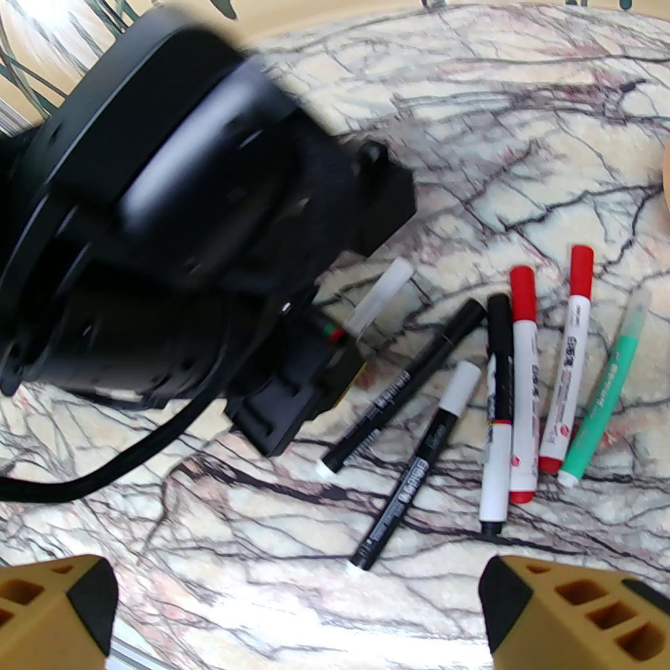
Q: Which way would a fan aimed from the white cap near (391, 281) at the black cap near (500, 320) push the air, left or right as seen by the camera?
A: Right
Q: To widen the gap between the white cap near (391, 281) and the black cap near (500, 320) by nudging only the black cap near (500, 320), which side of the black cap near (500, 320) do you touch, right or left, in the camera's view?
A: Left
